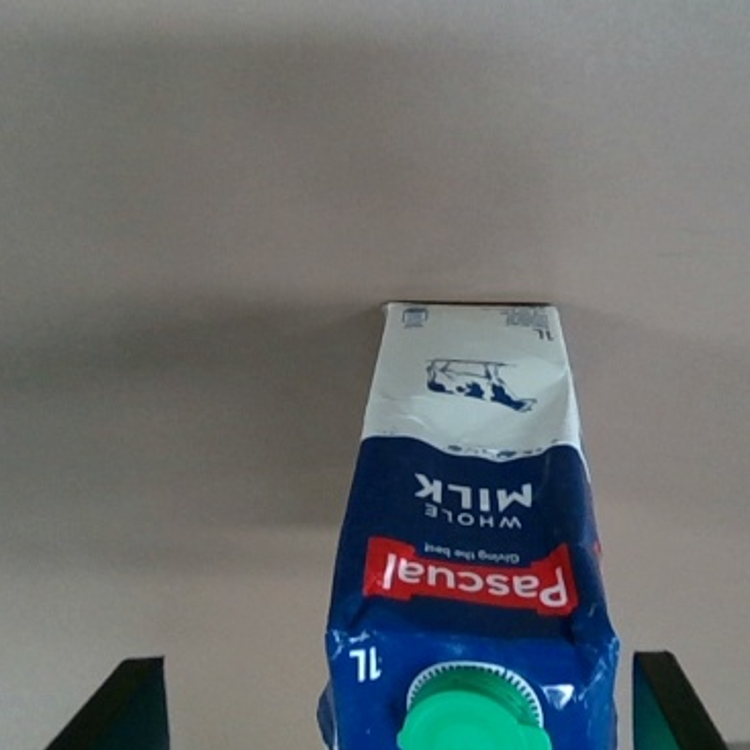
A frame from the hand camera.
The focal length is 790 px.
Q1. Is the milk left or right of the robot hand?
A1. Right.

